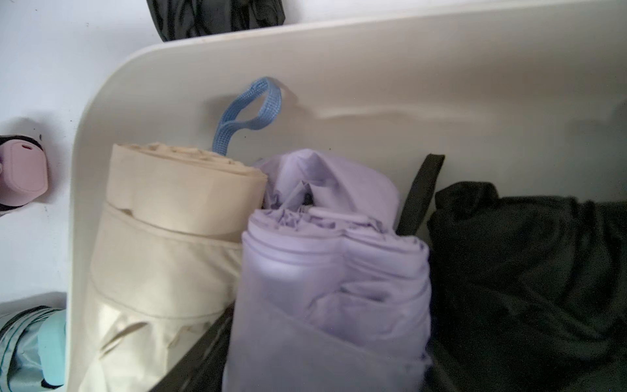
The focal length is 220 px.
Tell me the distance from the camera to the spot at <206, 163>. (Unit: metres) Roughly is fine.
0.08

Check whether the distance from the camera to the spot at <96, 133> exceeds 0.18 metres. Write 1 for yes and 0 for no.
0

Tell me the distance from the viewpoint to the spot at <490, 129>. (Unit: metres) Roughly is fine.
0.13

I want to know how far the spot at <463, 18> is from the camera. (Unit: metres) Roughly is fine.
0.07

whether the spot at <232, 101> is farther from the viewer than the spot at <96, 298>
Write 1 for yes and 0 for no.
1

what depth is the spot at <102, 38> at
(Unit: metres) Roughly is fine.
0.20

